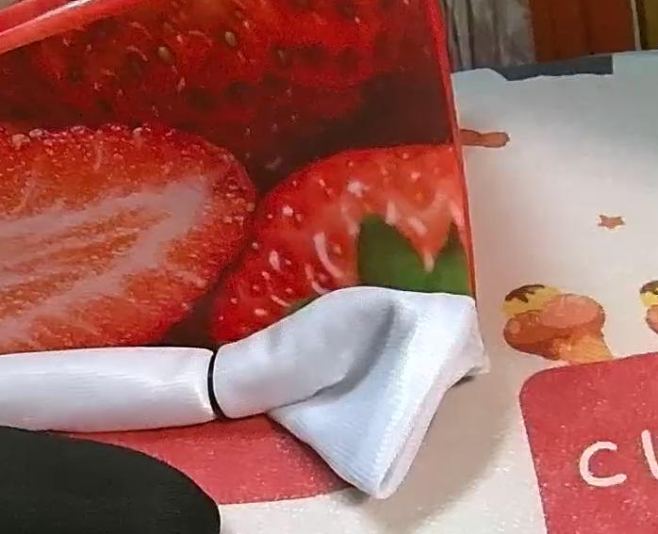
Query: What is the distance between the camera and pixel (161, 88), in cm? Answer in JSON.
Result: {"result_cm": 18.6}
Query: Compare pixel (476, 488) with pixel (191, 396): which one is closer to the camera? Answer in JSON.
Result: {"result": "pixel (476, 488)"}
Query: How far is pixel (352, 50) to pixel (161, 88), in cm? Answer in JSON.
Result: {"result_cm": 5.2}
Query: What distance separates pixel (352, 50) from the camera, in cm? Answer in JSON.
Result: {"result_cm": 18.1}
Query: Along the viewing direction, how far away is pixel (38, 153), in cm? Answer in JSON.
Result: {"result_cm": 19.5}
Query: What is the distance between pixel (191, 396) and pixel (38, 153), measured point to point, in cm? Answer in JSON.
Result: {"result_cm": 8.7}
